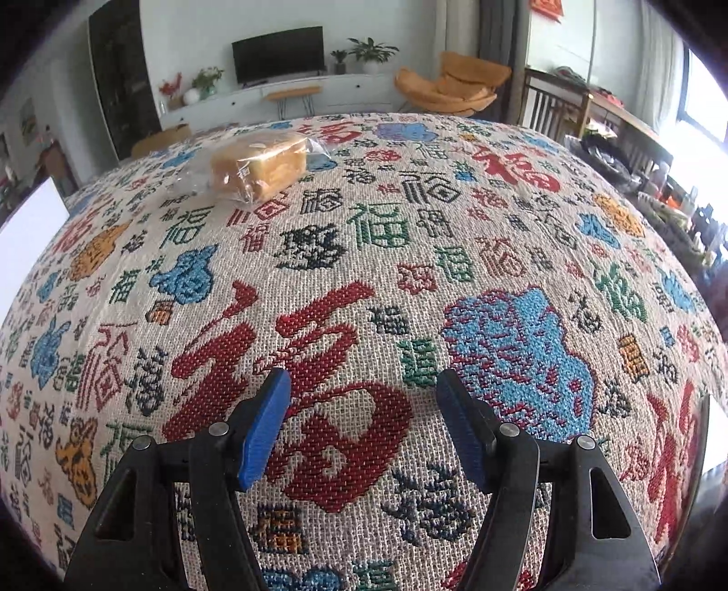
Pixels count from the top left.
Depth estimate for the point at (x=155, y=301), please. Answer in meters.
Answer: around 0.156 m
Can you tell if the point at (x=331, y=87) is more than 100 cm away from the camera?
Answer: yes
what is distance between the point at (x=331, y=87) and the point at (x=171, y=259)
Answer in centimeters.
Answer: around 261.4 cm
